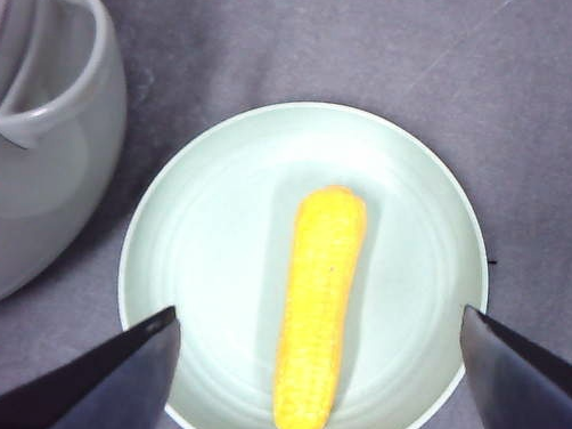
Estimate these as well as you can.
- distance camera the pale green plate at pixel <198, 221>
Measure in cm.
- 31.4 cm
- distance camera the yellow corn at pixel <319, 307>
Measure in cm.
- 25.9 cm
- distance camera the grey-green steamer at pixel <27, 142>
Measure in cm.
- 22.7 cm
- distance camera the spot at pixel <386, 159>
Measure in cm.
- 30.5 cm
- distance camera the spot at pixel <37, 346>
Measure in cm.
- 31.0 cm
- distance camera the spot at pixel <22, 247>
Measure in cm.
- 26.4 cm
